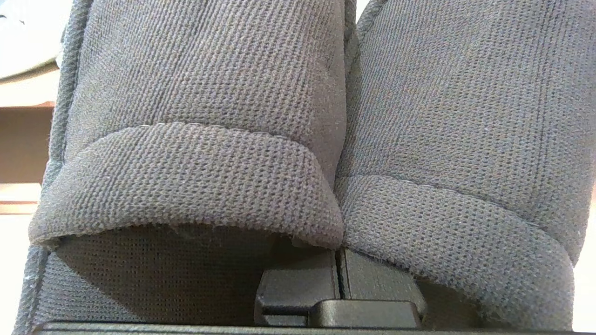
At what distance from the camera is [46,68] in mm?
769

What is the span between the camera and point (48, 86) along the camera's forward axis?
71.9 cm

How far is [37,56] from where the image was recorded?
29.92 inches
